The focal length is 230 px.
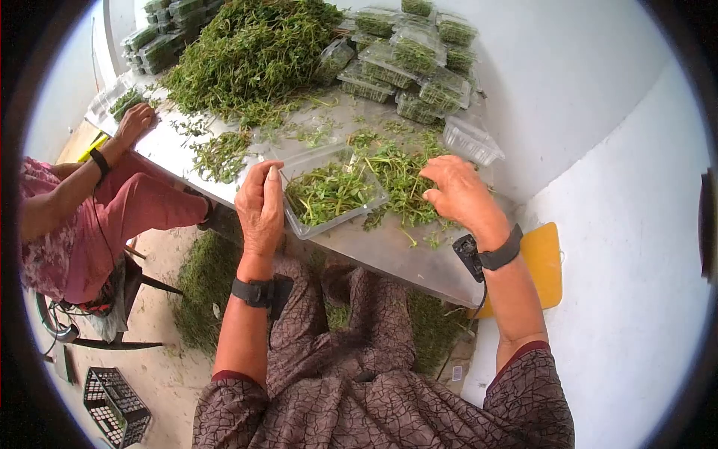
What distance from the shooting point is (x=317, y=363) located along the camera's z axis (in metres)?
0.349

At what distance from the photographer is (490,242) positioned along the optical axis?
0.803 feet

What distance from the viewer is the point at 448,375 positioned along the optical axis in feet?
2.919

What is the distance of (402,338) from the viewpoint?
43.6 centimetres

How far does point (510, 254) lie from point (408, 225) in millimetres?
161

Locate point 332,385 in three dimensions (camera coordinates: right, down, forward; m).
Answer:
(-0.049, 0.228, 0.267)

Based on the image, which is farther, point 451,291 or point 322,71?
point 322,71

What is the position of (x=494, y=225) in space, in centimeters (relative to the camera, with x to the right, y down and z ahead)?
(15.1, 0.0, 24.4)

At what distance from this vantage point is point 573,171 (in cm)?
66.7

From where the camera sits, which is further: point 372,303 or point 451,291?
point 372,303

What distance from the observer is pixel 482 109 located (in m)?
0.608

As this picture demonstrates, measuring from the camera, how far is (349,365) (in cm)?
33.8

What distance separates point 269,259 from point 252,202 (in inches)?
2.94

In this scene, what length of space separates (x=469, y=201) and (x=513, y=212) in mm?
995

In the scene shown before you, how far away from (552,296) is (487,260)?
26.18 inches

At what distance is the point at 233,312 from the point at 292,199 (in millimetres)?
166

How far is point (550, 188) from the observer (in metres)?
0.817

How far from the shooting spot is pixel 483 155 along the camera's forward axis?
42.9cm

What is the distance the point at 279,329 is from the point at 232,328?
20.2 cm

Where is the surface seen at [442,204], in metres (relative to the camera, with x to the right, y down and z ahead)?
(0.098, -0.026, 0.288)
